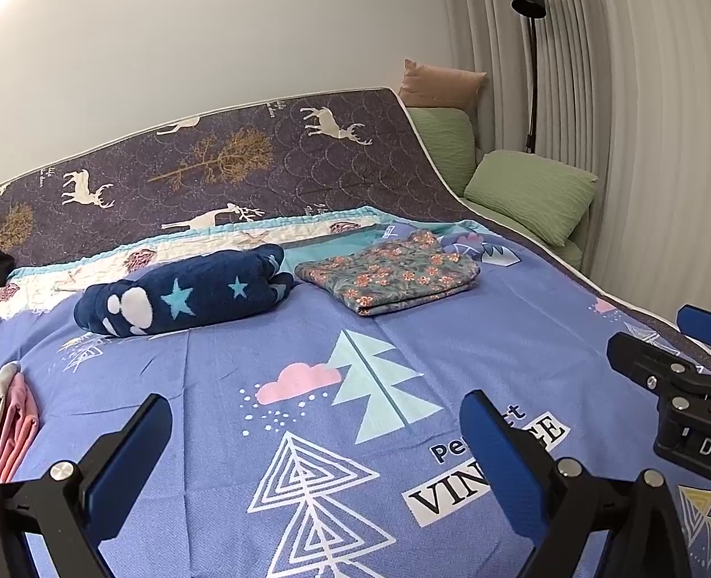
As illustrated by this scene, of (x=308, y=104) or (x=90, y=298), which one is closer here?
(x=90, y=298)

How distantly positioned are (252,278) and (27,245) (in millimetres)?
1098

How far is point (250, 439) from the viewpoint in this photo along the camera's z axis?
0.284 meters

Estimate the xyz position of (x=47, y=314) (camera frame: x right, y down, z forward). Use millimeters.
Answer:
(-764, 59, 624)

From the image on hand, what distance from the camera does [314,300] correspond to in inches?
19.98

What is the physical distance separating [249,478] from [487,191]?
1.293 metres

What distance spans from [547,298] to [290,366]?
1.410 feet

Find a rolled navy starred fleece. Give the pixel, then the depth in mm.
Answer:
[186,292], 447 mm

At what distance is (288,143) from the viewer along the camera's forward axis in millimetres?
1171

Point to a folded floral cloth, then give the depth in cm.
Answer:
(388,273), 51.2 cm

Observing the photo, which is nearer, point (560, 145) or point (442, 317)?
point (442, 317)

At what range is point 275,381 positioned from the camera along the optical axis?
35.4 cm

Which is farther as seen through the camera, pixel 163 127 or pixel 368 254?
pixel 163 127

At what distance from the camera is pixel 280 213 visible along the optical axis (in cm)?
101.2

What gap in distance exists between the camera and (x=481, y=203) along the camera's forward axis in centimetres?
130.2

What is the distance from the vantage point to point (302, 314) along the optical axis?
1.556ft

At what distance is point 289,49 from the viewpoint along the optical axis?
1192 millimetres

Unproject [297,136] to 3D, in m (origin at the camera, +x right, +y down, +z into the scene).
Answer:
(-0.201, -0.561, 1.186)

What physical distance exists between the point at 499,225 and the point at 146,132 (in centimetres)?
128.5

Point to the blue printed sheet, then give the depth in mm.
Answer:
(209, 381), 352 mm
